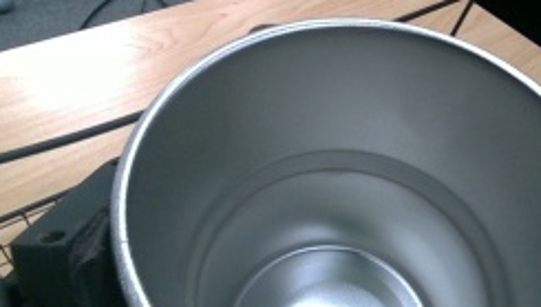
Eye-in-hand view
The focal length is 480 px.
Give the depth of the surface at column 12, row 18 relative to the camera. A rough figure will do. 152 cm
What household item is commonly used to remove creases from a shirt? A clothes iron
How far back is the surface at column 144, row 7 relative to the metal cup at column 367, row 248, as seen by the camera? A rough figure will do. 149 cm
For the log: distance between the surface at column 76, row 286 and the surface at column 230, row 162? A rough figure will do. 4 cm
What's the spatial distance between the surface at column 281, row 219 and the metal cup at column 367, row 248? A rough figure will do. 3 cm
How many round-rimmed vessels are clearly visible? There is one round-rimmed vessel clearly visible.
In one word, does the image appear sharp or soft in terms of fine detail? Soft
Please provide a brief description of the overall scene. The view looks down into a large, silver-grey metal vessel with a shiny circular rim. Behind it is a light wood-grain surface crossed by dark lines, and a black object is visible at the lower left. A patch of dark grey floor can be seen in the upper left corner.
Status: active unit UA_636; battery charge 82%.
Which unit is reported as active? The active unit is UA_636.
